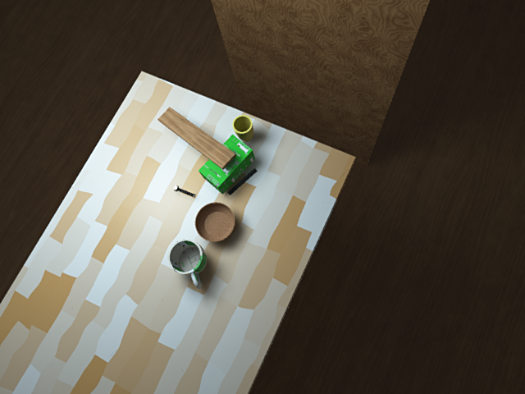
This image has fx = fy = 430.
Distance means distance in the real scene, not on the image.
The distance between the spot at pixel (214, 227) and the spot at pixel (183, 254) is 91 mm.
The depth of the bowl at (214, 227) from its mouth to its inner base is 27 mm.
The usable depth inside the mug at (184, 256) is 58 mm.
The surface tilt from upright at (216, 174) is 90°.
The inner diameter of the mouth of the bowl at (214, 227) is 85 mm.
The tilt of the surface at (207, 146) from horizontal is 16°.
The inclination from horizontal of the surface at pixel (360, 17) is 90°.
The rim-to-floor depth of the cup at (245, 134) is 63 mm.
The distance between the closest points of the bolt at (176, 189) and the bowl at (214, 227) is 46 mm.
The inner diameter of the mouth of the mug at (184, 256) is 66 mm.
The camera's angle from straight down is 17°.
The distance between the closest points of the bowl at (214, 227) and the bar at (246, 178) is 36 mm.
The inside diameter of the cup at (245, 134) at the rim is 39 mm.
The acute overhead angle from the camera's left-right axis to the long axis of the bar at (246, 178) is 42°.
